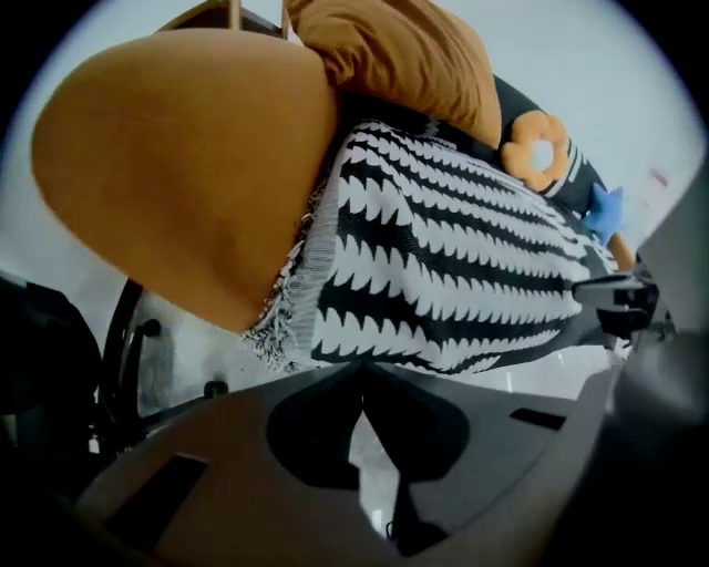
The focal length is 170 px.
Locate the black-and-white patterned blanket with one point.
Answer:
(443, 278)

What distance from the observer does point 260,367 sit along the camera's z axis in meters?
0.407

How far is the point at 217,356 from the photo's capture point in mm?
401

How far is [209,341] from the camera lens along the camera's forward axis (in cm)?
41.4
